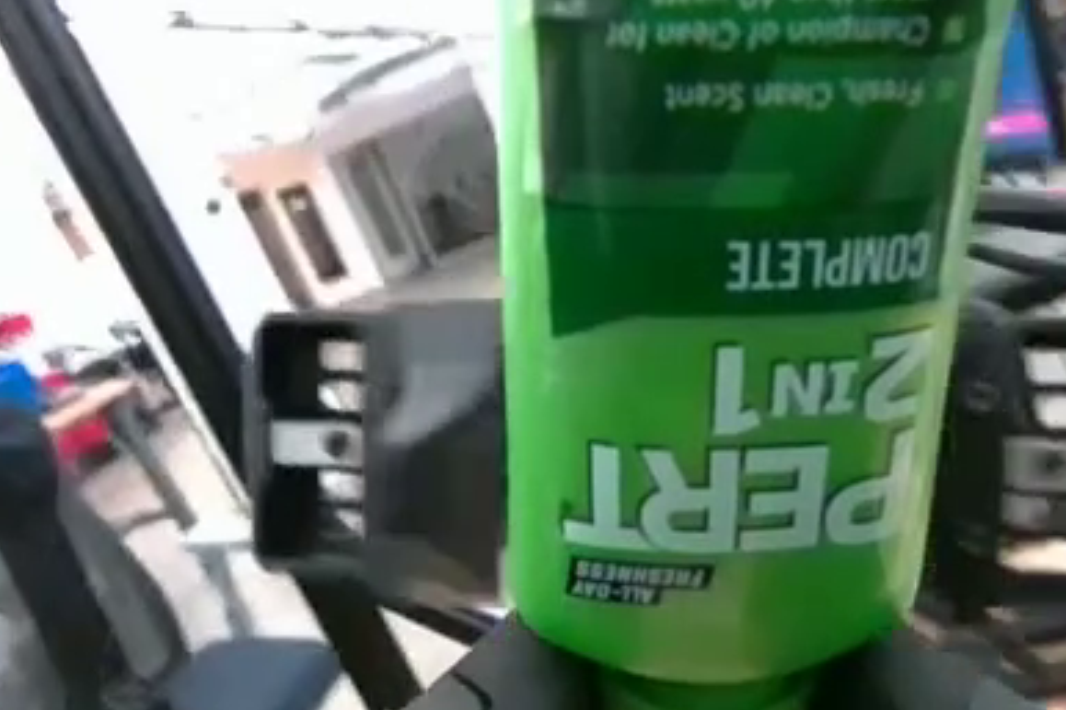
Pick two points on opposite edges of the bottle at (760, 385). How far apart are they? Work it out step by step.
Real span ≈ 3.8 cm
Edges: (506, 385), (948, 385)
Span in the image = 948 − 506 = 442 px
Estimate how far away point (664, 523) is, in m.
0.073
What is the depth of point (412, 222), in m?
3.982
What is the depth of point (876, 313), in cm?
6.9
